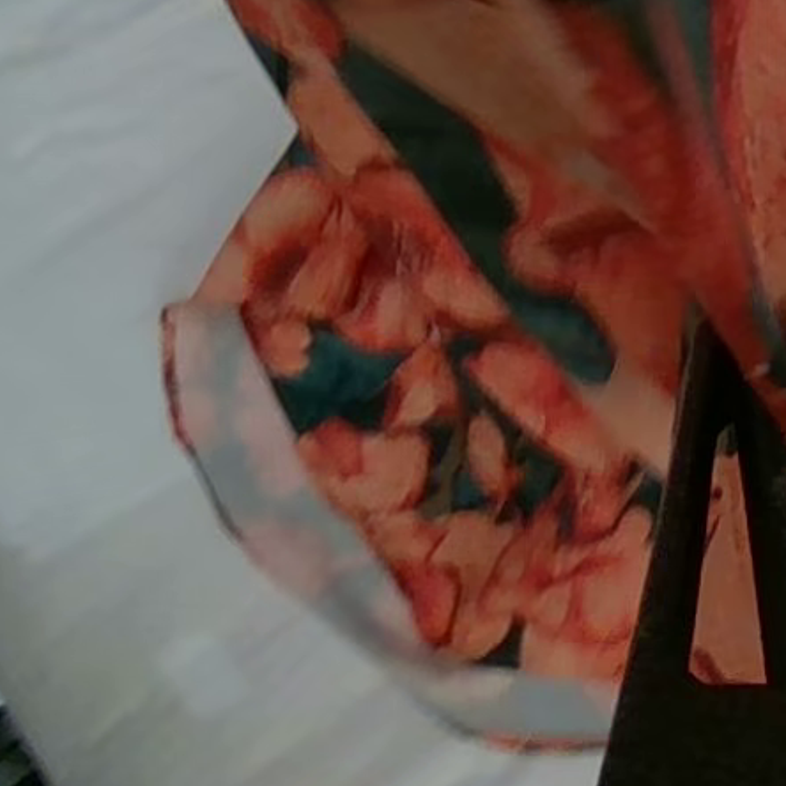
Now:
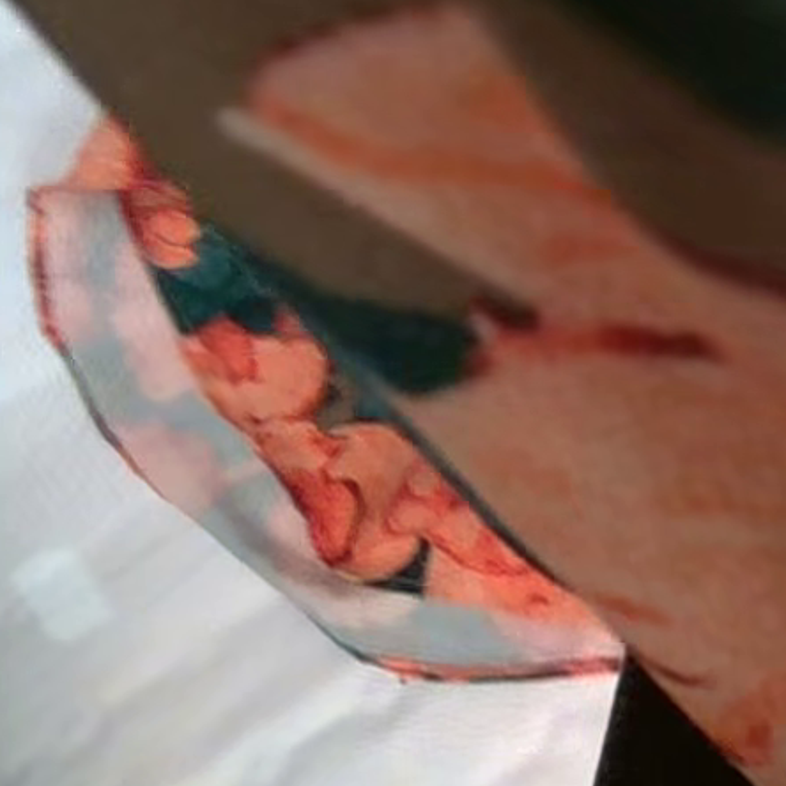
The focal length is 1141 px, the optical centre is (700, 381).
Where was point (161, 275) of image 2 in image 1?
[278, 380]
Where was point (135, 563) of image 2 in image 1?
[264, 644]
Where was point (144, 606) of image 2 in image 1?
[273, 684]
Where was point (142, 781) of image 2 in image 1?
out of view
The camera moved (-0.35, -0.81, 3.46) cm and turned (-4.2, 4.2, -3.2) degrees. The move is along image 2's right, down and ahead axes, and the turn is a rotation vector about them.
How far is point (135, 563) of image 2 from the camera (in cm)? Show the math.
In image 1: (264, 644)
Lens distortion: small
With the camera's turn undone = (264, 644) rotated by (4.2, -4.2, 3.2) degrees = (160, 537)
Shift in y = 537 - 563 = -26 px
Pixels from centre = 537 - 381 = 156 px
Depth = (focal length * move down - pixels from centre * move ahead) / shift = (1141 * (-0.81) - 156 * 3.46) / (-26) = (-924.21 - 539.76) / (-26) = -1463.97 / (-26) = 56.3 cm
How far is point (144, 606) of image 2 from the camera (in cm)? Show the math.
In image 1: (273, 684)
Lens distortion: small
With the camera's turn undone = (273, 684) rotated by (4.2, -4.2, 3.2) degrees = (168, 577)
Shift in y = 577 - 606 = -29 px
Pixels from centre = 577 - 381 = 196 px
Depth = (focal length * move down - pixels from centre * move ahead) / shift = (1141 * (-0.81) - 196 * 3.46) / (-29) = (-924.21 - 678.16) / (-29) = -1602.37 / (-29) = 55.3 cm
